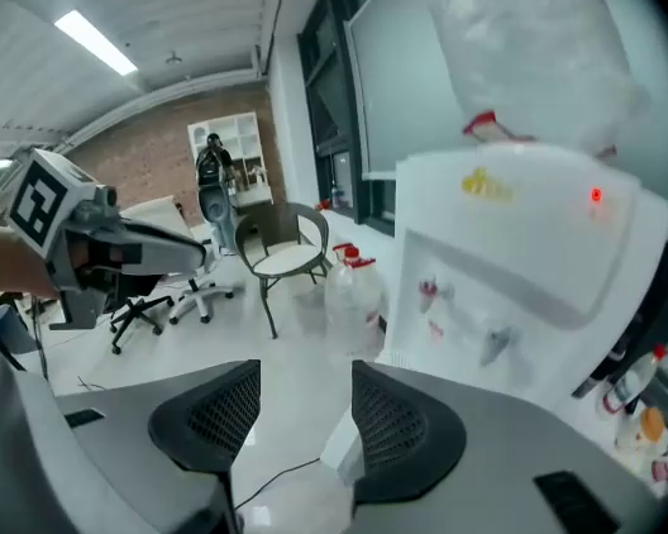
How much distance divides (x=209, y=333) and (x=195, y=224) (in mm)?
2310

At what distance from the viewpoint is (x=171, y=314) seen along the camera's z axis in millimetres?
1097

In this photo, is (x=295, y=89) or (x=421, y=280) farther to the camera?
(x=295, y=89)

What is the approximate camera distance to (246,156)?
235.3 centimetres

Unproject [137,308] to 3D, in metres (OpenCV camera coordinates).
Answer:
(-1.518, 0.326, 1.034)

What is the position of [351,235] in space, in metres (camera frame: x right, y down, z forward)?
(0.120, -0.216, 1.334)

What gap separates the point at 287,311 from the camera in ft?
3.98

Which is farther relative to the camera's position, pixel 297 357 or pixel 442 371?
pixel 297 357

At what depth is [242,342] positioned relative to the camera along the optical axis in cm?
99.2

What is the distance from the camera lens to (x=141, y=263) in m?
0.12

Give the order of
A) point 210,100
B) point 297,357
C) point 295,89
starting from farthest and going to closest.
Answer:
point 210,100, point 295,89, point 297,357

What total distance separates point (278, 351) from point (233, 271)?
1.19m

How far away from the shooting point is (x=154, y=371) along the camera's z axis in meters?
0.75

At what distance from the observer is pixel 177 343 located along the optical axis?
954 millimetres

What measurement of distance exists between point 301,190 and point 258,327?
1.58 m

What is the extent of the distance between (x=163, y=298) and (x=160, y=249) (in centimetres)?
170.9

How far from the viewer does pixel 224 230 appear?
2.04 metres

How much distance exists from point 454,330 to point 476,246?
15.3 cm

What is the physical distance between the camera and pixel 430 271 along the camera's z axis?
28.5cm

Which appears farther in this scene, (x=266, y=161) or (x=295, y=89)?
(x=266, y=161)

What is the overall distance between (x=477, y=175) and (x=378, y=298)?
2.284ft

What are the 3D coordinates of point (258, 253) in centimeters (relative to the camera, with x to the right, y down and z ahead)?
(-87.3, -15.6, 211.8)

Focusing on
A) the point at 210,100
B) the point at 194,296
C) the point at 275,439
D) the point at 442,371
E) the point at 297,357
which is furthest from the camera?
the point at 210,100
